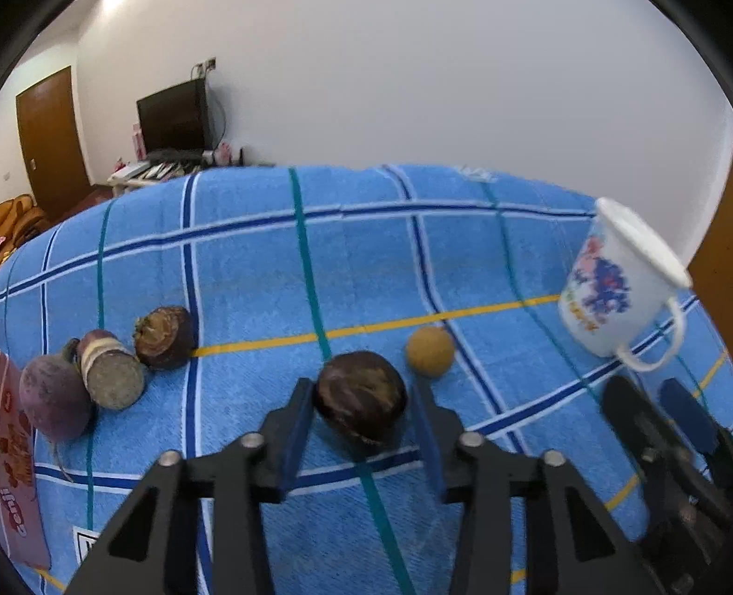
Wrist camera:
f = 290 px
Between the blue cloth seen at (368, 257) and the point at (134, 302), what's the distance?
around 16.6 cm
From the camera, how far is the point at (134, 302)?
around 14.7 cm
Can you tell how far the dark fruit seen at (361, 397) is from the camera?
around 10.3 cm
What is the distance between the point at (474, 83) and the dark fruit seen at (361, 397), measured point to point?
around 110.9 cm
How much distance separates the camera from the blue cloth seen at (368, 257)?
around 18.6 cm
